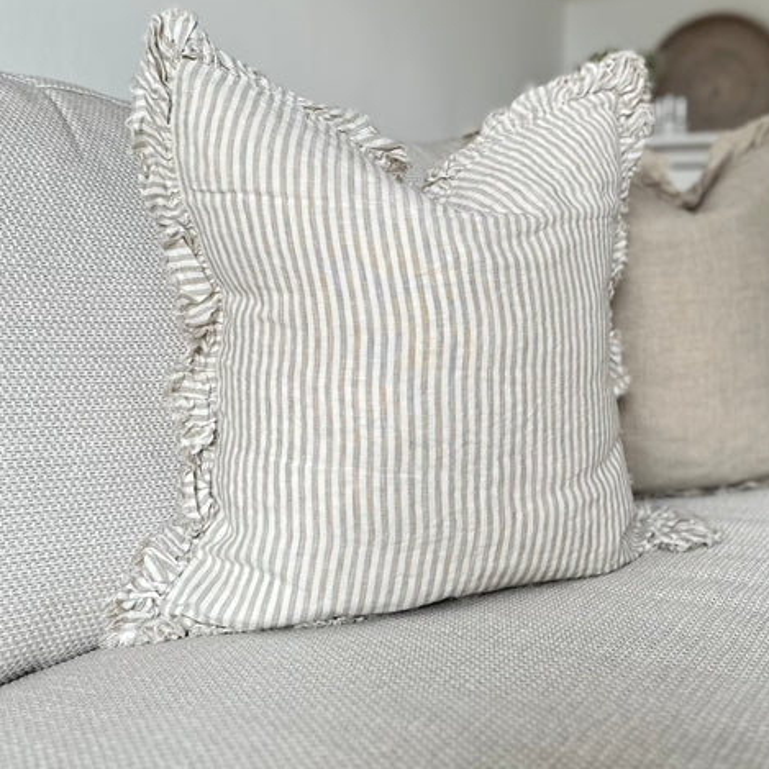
- The striped cushion at [384, 346] width in m?
- 0.45 m
- How long would a straight line from the ruffled edge cushion at [209, 310] to the striped cushion at [384, 346] be in m?
- 0.19 m
